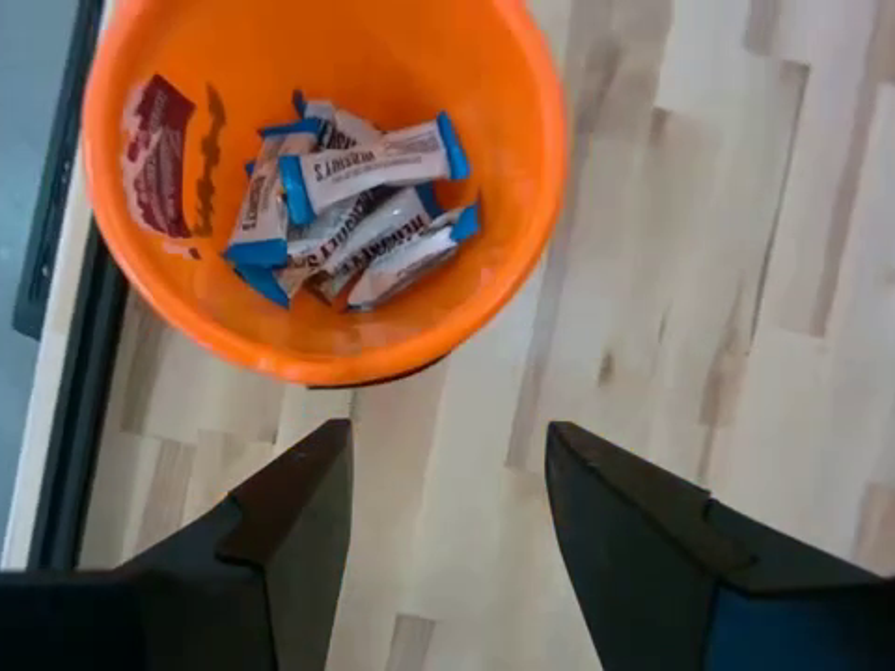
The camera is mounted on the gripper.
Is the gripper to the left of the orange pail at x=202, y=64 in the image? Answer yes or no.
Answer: no
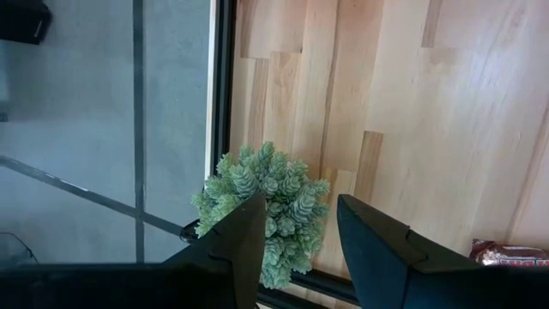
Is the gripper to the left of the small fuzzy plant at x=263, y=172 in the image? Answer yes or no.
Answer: no
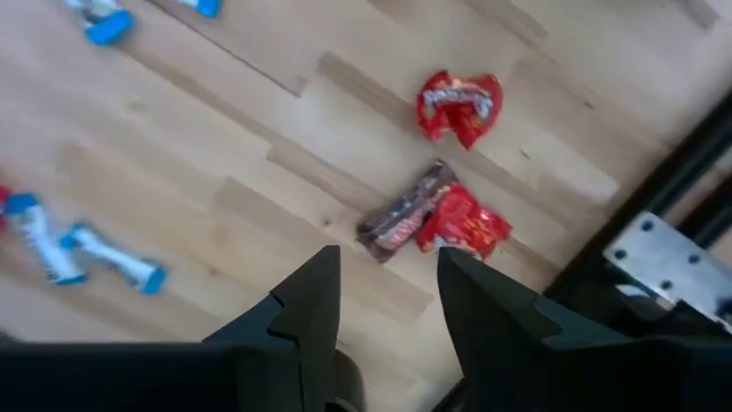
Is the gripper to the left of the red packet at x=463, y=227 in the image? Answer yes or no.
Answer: yes
